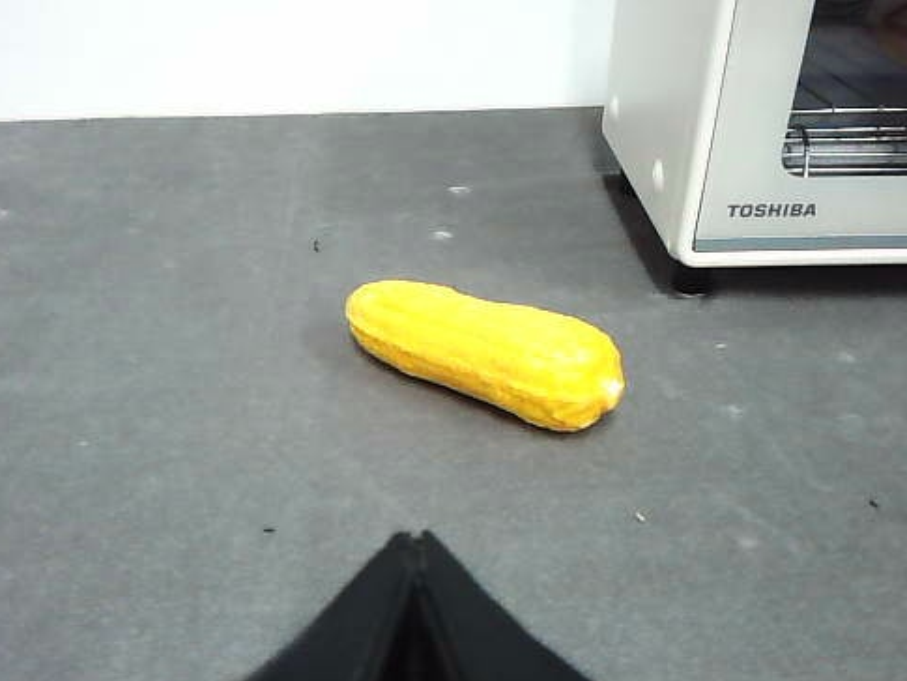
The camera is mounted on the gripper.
1. In the real world, how wide is the yellow vegetable seen at x=545, y=367?
Options: 4.0 centimeters | 6.5 centimeters
4.0 centimeters
2. Say the depth of the yellow vegetable seen at x=545, y=367.
Options: 127.8 centimeters | 32.7 centimeters | 64.6 centimeters
32.7 centimeters
